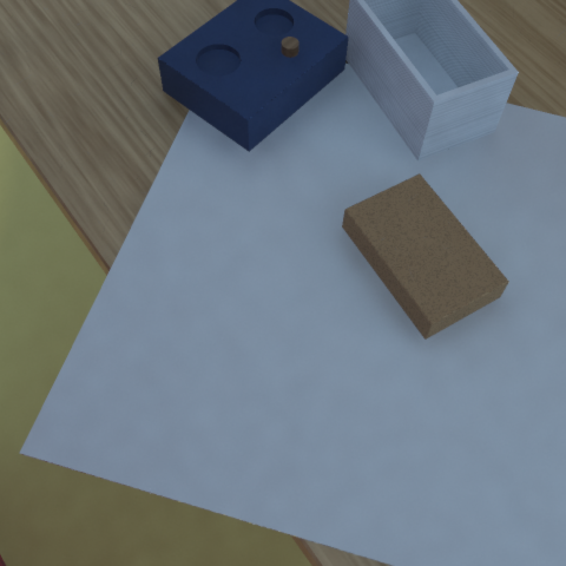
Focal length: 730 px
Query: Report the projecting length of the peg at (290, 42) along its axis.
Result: about 0.4 inches
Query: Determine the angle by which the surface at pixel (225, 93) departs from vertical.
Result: about 90°
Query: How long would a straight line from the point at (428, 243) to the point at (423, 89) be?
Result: about 4.7 inches
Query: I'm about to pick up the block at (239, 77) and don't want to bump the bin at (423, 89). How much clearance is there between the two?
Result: about 0.3 inches
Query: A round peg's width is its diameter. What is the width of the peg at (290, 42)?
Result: about 0.6 inches
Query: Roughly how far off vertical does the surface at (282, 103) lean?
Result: about 0°
